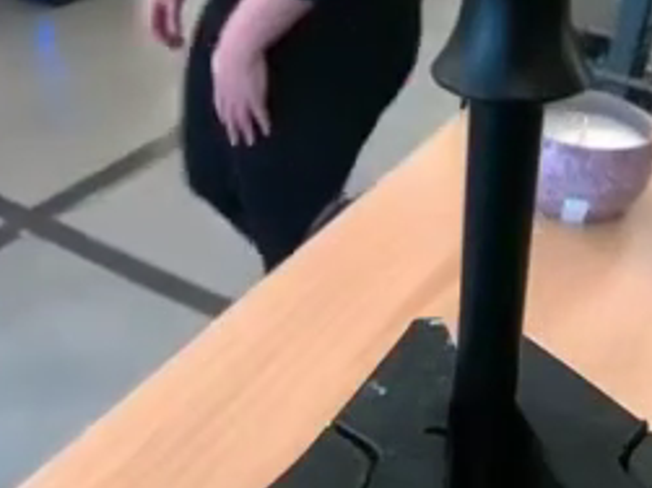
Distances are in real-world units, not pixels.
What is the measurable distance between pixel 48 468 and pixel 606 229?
0.228 m

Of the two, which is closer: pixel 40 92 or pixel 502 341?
pixel 502 341

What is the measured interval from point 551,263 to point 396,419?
0.837ft

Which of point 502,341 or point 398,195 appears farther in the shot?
point 398,195

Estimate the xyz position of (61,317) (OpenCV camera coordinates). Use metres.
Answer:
(-0.555, 0.156, 1.816)

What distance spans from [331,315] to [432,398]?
207 millimetres

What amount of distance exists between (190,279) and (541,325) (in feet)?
5.584

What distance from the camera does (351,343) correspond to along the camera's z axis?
10.85 inches

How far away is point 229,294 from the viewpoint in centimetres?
190.6

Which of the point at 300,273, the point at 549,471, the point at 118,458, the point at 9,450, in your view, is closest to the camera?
the point at 549,471

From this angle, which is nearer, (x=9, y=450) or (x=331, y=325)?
(x=331, y=325)

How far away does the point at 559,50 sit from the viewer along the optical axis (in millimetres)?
74

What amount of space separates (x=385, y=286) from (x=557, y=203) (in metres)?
0.085

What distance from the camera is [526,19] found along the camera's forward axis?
7.3 centimetres

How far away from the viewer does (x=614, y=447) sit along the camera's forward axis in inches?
2.79

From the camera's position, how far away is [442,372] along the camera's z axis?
89mm

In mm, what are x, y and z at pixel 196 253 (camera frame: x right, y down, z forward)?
(-304, 21, 2027)

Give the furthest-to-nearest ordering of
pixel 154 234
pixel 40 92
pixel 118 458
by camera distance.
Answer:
pixel 40 92 > pixel 154 234 > pixel 118 458

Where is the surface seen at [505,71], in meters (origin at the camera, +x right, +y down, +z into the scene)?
(0.016, -0.015, 0.074)

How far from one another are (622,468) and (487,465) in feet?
0.068

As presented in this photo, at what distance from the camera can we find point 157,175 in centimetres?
232.4

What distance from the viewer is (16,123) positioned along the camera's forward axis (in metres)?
2.534

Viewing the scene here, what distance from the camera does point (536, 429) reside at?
75 mm
